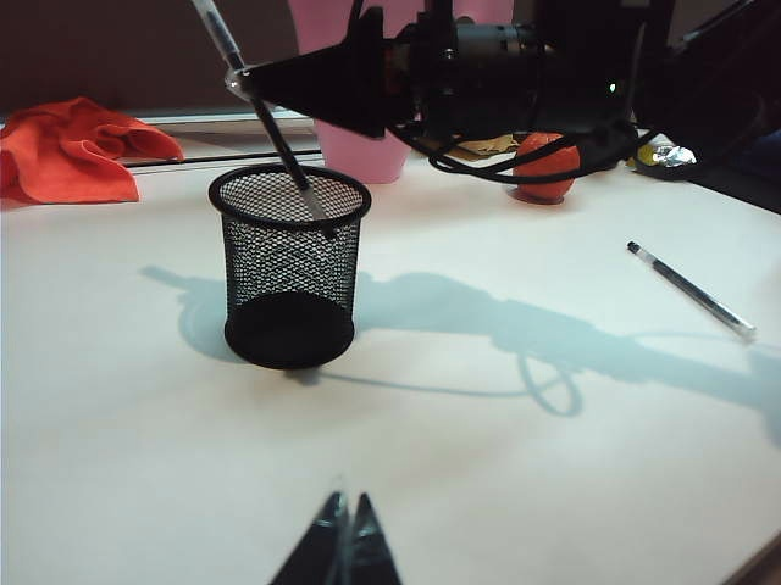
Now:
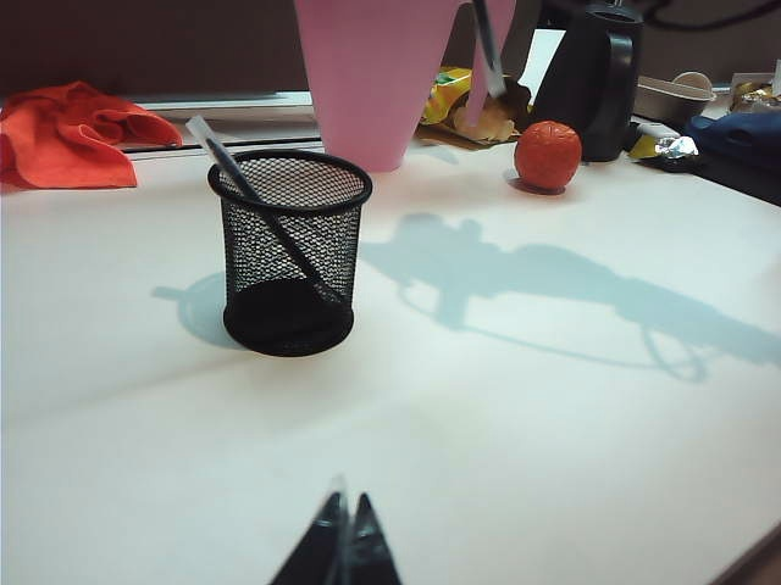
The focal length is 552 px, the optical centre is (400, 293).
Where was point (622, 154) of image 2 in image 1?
[621, 163]
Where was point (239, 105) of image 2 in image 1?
[240, 119]
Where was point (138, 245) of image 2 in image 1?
[139, 259]
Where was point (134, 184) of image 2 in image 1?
[136, 198]
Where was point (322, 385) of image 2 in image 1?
[323, 397]
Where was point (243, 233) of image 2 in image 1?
[243, 246]
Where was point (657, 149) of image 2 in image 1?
[655, 157]
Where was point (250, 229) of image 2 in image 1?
[251, 243]
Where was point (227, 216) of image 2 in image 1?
[228, 230]
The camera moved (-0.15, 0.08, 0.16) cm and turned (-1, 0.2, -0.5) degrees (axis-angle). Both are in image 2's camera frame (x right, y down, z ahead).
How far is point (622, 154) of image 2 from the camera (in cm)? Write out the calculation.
Same point in image 1: (621, 163)
Lens distortion: small
Without the rotation = (621, 163) rotated by (1, -0.2, 0.5) degrees = (621, 155)
Shift in x = 621 - 622 = -1 px, too small to triangulate
Depth ≈ 77.7 cm
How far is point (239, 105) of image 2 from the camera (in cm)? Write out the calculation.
Same point in image 1: (240, 119)
Lens distortion: small
Without the rotation = (240, 119) rotated by (1, -0.2, 0.5) degrees = (239, 107)
Shift in y = 107 - 105 = 2 px, too small to triangulate
Depth ≈ 72.3 cm
